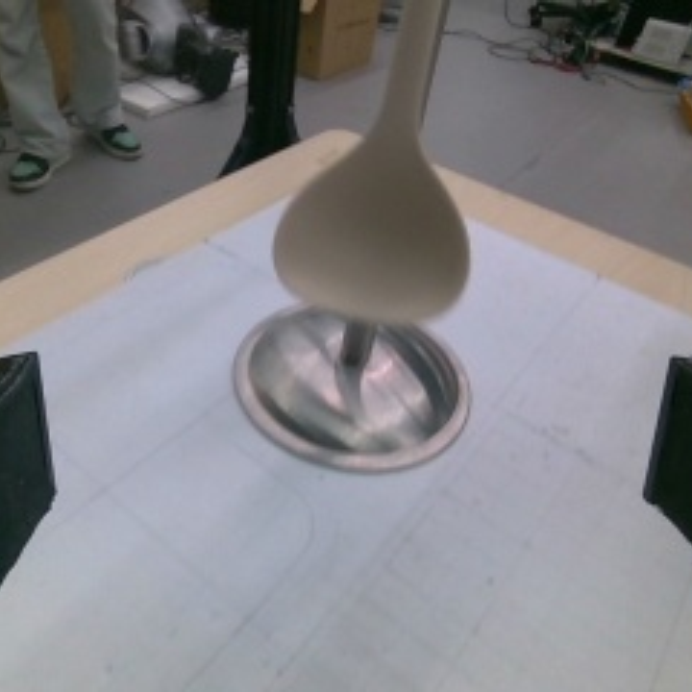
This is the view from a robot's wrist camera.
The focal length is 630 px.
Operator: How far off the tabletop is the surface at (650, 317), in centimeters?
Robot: Relative to the tabletop, the height of the surface at (650, 317) is 0.0 centimetres.
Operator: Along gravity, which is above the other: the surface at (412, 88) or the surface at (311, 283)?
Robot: Of the surface at (412, 88) and the surface at (311, 283), the surface at (412, 88) is higher.
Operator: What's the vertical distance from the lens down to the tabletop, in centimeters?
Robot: The camera is 27.6 centimetres above the tabletop.
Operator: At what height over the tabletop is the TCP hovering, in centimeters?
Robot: The fingertips are 19.6 centimetres off the tabletop.
